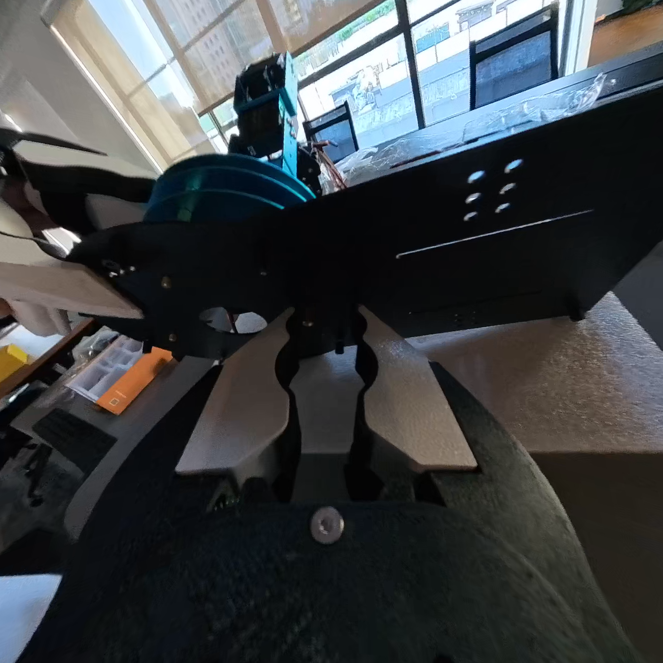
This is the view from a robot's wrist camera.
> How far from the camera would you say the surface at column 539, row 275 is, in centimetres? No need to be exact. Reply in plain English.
The depth of the surface at column 539, row 275 is 13 cm.
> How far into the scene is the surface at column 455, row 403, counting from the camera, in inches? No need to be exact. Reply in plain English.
The camera sees the surface at column 455, row 403 at a depth of 3 in.
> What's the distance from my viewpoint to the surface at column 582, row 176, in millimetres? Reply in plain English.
Measured from the camera, the surface at column 582, row 176 is 85 mm away.
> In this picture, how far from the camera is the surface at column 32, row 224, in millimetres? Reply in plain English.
Measured from the camera, the surface at column 32, row 224 is 171 mm away.
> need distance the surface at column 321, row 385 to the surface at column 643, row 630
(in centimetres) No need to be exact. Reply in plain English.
Measured in 3D, the distance from the surface at column 321, row 385 to the surface at column 643, row 630 is 17 cm.
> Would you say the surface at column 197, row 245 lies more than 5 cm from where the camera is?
Yes
